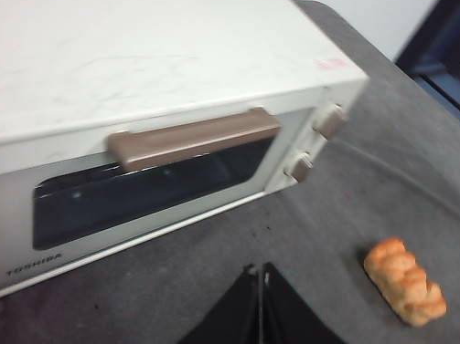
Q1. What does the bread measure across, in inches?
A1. 2.3 in

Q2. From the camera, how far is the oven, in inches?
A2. 10.9 in

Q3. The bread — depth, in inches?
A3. 19.0 in

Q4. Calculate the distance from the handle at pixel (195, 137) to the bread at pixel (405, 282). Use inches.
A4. 12.8 in

